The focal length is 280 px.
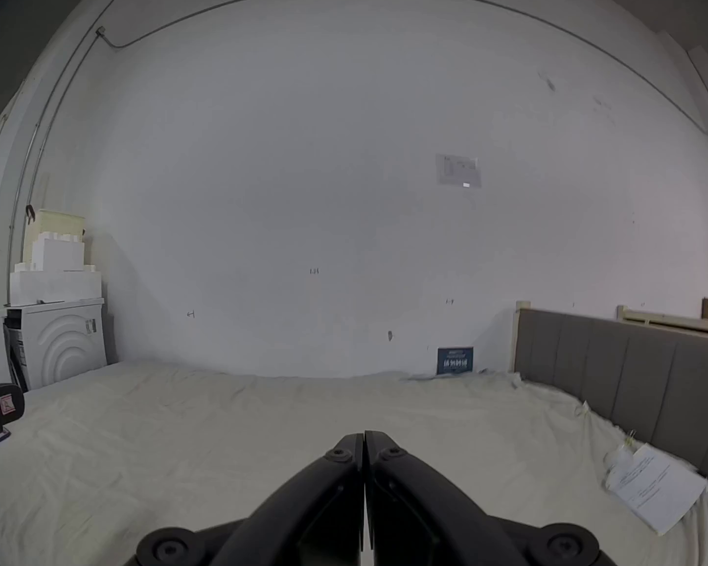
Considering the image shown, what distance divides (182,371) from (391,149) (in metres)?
1.436

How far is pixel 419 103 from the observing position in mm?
1247

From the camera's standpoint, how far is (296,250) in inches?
49.11

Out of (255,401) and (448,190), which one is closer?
(255,401)

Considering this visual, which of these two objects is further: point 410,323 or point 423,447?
point 410,323

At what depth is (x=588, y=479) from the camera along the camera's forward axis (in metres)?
0.320

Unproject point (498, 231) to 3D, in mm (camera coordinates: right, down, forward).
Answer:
(695, -267, 1225)

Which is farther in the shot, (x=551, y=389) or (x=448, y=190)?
(x=448, y=190)

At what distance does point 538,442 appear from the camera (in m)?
0.490

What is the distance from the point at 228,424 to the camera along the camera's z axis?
658mm

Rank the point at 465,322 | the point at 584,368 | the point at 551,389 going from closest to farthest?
the point at 584,368 → the point at 551,389 → the point at 465,322

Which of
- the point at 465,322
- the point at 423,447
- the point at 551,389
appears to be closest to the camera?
the point at 423,447

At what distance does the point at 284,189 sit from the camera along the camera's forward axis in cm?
125.6

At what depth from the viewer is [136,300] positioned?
1.270 meters

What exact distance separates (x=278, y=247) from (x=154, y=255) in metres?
0.737

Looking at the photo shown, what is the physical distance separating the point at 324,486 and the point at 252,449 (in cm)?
63.0

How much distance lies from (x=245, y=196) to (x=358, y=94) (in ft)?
2.556

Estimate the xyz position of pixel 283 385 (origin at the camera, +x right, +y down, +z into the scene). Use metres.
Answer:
(-0.282, 0.398, 1.021)

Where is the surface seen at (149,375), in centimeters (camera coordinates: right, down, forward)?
(-92.3, 38.1, 98.1)

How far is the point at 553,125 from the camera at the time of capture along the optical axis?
48.23 inches

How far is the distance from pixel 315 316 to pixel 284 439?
67.1cm

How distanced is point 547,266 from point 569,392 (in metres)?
0.766

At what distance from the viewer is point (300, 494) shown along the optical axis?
58 mm
